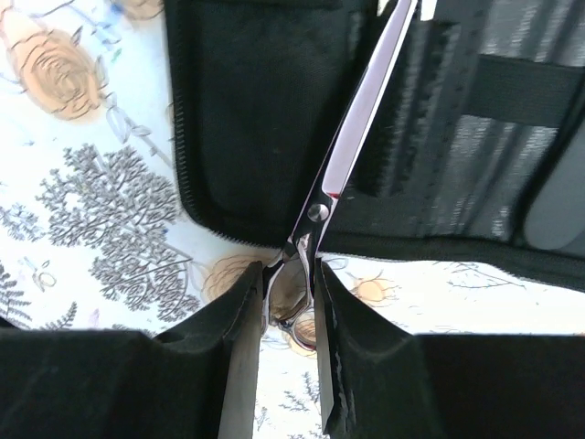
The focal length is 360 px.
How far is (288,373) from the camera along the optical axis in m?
0.18

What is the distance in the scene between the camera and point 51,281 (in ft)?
0.52

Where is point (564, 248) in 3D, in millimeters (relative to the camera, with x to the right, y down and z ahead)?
(97, 9, 127)

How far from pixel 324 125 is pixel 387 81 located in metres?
0.02

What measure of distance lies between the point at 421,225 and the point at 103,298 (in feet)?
0.47

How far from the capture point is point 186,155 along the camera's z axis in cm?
11.7

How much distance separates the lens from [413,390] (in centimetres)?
3.8

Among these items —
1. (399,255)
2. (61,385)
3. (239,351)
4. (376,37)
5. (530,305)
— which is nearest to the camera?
(61,385)

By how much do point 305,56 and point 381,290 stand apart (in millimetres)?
100

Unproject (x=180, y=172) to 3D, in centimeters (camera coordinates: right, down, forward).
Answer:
(-3.8, -1.7, 12.0)

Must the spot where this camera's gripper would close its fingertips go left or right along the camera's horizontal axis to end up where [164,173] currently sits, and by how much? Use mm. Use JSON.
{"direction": "left", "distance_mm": 46}

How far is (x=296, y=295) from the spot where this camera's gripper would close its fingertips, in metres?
0.02

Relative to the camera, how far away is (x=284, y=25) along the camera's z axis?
0.325ft

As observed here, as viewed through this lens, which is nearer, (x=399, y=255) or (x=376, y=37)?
(x=376, y=37)

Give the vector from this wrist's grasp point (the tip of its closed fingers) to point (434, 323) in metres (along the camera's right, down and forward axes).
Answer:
(0.067, 0.027, 0.016)

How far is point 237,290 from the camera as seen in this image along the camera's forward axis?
107mm

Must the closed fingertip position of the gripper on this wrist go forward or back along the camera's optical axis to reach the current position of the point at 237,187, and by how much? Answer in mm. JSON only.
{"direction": "back", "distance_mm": 24}

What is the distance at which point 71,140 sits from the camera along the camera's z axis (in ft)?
0.42

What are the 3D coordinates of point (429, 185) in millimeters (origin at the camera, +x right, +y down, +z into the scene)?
(47, -13, 124)

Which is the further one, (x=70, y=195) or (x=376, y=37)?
(x=70, y=195)

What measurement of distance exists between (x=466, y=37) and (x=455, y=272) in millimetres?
91

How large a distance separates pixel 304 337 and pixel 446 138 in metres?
0.11

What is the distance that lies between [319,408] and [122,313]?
11.6 cm

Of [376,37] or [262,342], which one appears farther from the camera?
[262,342]

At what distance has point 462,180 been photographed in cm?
12.5

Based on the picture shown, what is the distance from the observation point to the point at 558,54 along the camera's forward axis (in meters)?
0.10

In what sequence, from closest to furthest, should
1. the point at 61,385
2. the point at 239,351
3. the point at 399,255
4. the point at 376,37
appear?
the point at 61,385 → the point at 239,351 → the point at 376,37 → the point at 399,255
